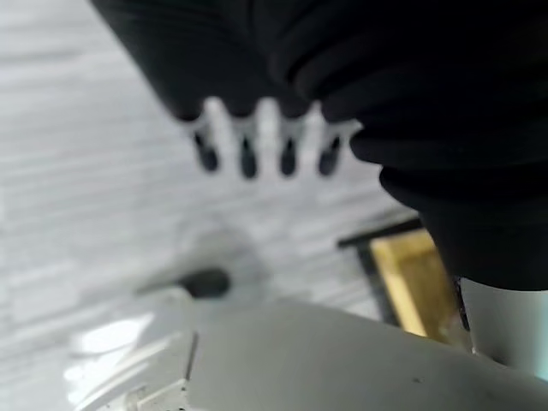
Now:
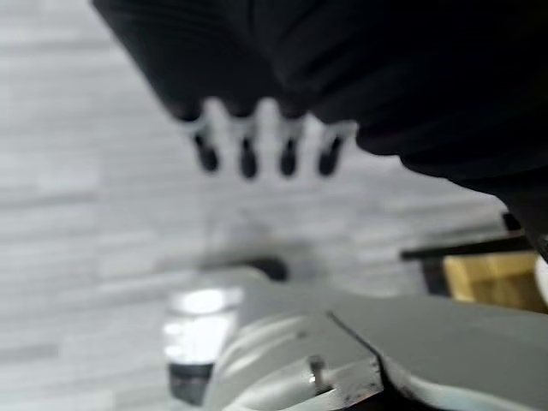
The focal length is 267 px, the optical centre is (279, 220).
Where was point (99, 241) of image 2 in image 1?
[9, 281]
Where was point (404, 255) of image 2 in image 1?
[340, 244]
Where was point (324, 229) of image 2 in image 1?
[262, 231]
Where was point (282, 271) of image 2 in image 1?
[225, 280]
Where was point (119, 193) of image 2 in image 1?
[27, 224]
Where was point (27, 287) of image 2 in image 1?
out of view
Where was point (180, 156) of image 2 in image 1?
[96, 174]
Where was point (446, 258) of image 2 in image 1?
[373, 241]
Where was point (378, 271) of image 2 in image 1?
[318, 264]
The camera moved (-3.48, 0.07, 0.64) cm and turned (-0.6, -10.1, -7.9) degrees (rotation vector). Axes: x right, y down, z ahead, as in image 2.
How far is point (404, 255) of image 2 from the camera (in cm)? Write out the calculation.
In image 1: (340, 244)
Lens distortion: small
Without the rotation = (340, 244) rotated by (0.6, 10.1, 7.9) degrees = (388, 254)
Disparity in x = 388 - 404 = -16 px
Pixels from centre = 388 - 279 = 109 px
Depth = (focal length × move right - pixels from centre × move ahead) / disparity = (267 × (-3.48) - 109 × 0.64) / (-16) = (-929.16 - 69.76) / (-16) = -998.92 / (-16) = 62.4 cm
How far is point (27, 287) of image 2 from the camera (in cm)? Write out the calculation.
In image 1: out of view, so can't triangulate
Estimated depth ≈ 51.0 cm
